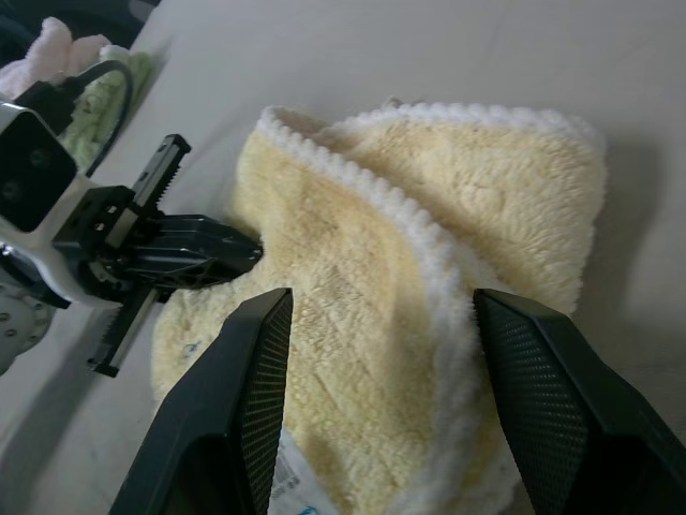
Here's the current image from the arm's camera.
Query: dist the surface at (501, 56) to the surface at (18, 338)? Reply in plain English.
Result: Roughly 11.8 inches in a straight line.
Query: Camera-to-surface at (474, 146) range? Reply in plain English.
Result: Roughly 4.9 inches.
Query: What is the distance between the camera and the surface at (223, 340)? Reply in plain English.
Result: Estimated at 2.9 inches.
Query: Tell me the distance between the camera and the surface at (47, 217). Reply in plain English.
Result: It's about 7.6 inches away.
